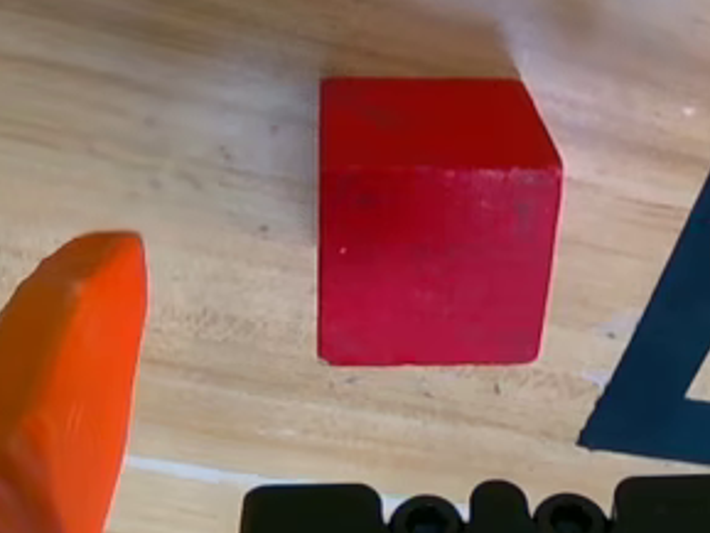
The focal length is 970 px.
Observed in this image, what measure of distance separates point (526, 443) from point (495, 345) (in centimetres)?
7.6

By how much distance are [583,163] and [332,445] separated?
0.093 m

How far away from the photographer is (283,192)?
20.1cm

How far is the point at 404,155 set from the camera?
0.158 meters

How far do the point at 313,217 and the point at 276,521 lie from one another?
0.131 metres

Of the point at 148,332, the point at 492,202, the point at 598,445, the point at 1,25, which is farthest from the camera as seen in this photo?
the point at 598,445

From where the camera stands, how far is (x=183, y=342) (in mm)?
221

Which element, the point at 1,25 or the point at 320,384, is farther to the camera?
the point at 320,384

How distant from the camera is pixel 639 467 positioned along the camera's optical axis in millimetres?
247

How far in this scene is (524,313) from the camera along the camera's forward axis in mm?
170

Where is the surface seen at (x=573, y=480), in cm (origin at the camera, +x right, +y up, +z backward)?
(5.6, -5.4, -24.8)

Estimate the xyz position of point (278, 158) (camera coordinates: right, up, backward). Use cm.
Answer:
(-1.5, 2.2, -19.7)

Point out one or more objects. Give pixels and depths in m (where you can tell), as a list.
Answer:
- red cube (438, 222): 0.159 m
- tape square (701, 268)

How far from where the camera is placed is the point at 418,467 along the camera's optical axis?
0.244 meters

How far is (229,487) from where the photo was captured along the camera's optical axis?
246mm

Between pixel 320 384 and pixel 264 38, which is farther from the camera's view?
pixel 320 384

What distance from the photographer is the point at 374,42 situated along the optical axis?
0.605 feet

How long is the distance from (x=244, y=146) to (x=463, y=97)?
1.79 inches
